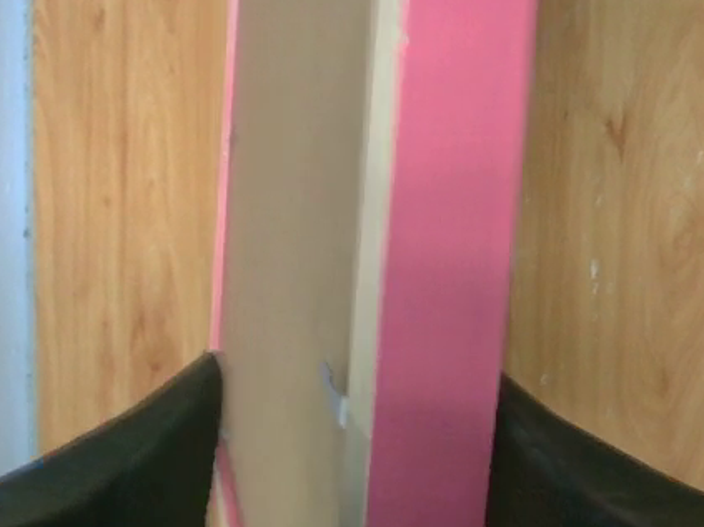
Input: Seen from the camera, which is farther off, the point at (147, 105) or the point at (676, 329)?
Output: The point at (147, 105).
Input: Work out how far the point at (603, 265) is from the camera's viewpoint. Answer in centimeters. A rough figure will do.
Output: 40 centimeters.
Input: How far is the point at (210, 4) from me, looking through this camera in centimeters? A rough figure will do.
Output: 53 centimeters.
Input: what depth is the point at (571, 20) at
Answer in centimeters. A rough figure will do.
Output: 40 centimeters.
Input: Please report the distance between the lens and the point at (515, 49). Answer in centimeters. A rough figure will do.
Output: 9 centimeters.
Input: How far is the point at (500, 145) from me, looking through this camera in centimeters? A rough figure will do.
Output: 10 centimeters.
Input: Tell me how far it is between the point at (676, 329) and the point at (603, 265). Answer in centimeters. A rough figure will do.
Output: 5 centimeters.
